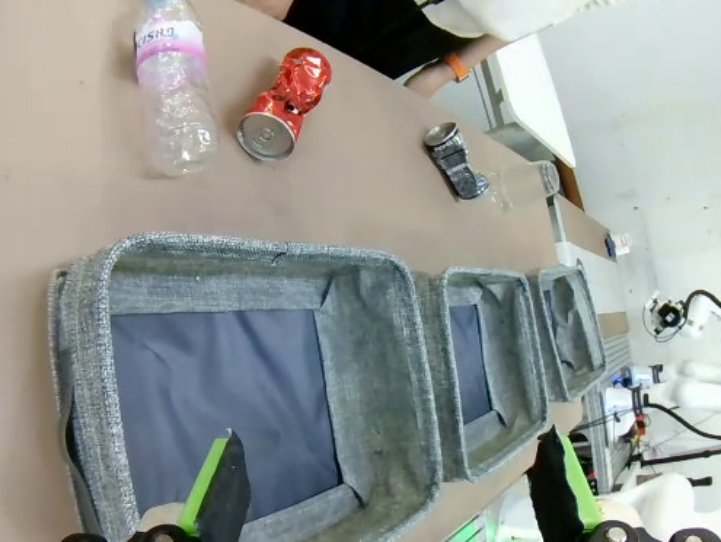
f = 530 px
far object the spot at <641, 149> vs the spot at <353, 440> - the spot at <641, 149>
the spot at <678, 402> camera distance - 1.9 m
direct distance the spot at <308, 279>–the spot at <667, 102> - 3.6 m
camera-nearest of the spot at <105, 449> and the spot at <308, 279> - the spot at <105, 449>
proximity winner the spot at <667, 102> vs the spot at <603, 270> - the spot at <603, 270>
line length the spot at <603, 270> to the spot at <105, 449> - 2.6 m
